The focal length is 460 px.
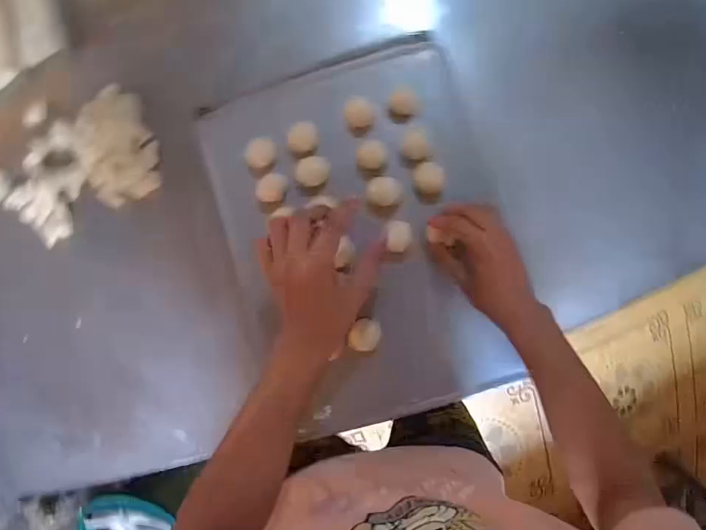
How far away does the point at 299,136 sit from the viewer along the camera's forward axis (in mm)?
542

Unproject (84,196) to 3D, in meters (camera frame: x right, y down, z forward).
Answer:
(-0.401, -0.111, 0.597)

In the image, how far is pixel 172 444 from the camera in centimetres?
62.8

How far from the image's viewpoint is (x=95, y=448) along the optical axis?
0.642 meters

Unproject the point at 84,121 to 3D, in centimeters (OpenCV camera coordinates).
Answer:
(-40.9, -23.1, 59.3)

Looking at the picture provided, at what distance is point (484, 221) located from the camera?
1.678 ft

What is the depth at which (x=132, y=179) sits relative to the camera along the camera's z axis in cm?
58.8

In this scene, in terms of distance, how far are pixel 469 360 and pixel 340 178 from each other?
0.965 ft

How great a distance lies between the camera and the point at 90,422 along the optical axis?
0.632m

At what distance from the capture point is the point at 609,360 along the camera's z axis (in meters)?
1.508

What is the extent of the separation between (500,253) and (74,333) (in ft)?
2.064

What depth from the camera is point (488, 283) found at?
482 mm

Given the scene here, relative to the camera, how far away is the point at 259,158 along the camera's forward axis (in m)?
0.548

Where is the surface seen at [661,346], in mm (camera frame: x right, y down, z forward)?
(1240, 294, 1495)

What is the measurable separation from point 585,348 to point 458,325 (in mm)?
1159
